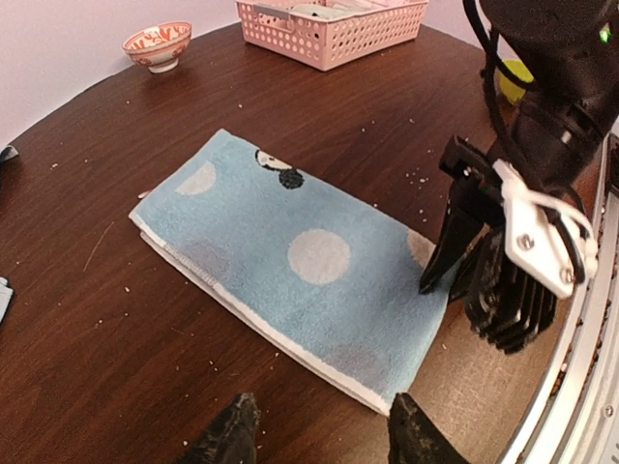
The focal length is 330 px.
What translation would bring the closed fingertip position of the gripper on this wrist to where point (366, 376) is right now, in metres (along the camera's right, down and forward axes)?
(0.028, 0.029, 0.093)

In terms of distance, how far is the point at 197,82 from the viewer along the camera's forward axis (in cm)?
40.2

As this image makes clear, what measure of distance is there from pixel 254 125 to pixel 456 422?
339 mm

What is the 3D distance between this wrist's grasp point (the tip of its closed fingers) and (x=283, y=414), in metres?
0.11

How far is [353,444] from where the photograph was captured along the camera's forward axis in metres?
0.17

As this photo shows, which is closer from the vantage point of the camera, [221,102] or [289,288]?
[289,288]

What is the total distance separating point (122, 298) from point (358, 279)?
7.20 inches

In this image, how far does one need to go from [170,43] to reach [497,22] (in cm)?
44.7

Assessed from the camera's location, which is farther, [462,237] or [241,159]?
[241,159]

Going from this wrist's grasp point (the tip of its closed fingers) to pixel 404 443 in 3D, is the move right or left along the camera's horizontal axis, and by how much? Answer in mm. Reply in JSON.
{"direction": "right", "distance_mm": 20}

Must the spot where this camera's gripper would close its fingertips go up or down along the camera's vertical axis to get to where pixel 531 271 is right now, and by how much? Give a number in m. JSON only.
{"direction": "up", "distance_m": 0.042}

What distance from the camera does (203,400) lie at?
18.6cm

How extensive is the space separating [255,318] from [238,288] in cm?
2.5

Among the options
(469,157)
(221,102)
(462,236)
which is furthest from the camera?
(221,102)

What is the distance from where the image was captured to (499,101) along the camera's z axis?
16.17 inches

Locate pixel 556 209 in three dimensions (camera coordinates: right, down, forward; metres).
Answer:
(0.101, -0.014, 0.112)

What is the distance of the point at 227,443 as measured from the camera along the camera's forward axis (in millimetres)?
65

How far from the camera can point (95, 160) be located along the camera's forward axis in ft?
1.02

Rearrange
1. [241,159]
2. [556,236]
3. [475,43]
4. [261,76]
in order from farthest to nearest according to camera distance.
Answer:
[475,43] > [261,76] > [241,159] > [556,236]

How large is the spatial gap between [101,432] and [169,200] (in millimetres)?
190

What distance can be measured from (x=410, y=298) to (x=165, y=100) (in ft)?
1.27

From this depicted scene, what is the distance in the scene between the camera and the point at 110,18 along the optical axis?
388 millimetres

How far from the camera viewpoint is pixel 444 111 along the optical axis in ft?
1.24

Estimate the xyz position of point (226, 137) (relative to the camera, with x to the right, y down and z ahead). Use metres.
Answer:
(-0.087, -0.099, 0.292)

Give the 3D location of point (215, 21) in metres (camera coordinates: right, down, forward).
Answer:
(-0.212, -0.456, 0.546)

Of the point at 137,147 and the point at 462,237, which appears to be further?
the point at 137,147

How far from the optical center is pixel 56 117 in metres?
0.37
